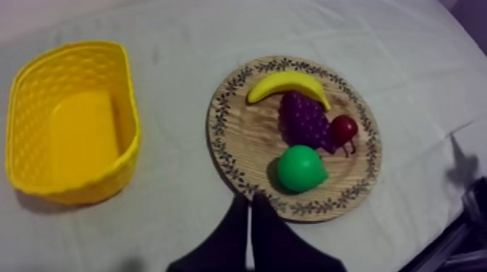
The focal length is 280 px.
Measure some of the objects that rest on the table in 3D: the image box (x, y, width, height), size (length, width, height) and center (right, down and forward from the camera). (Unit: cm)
- yellow plastic basket: [6, 41, 135, 164], [23.6, 19.6, 11.5], [-24.6, -1.6, 36.0] cm

